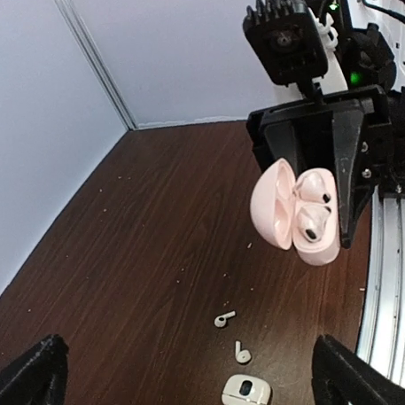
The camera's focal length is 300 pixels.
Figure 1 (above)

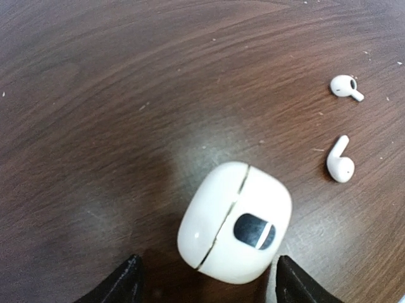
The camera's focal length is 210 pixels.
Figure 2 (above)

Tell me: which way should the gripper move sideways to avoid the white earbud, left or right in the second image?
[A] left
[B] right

[A]

